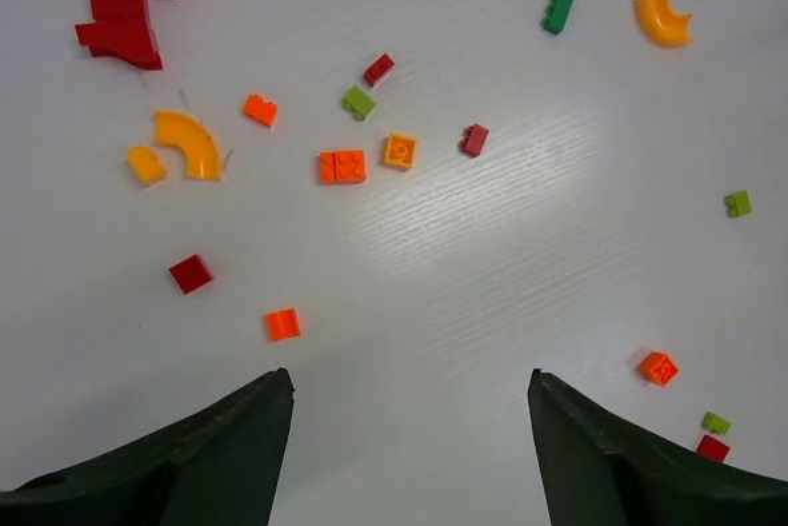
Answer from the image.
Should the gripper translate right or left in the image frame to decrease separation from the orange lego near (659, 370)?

right

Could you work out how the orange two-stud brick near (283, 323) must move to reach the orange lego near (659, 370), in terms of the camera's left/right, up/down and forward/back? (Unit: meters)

0.232 right, 0.031 down, 0.052 forward

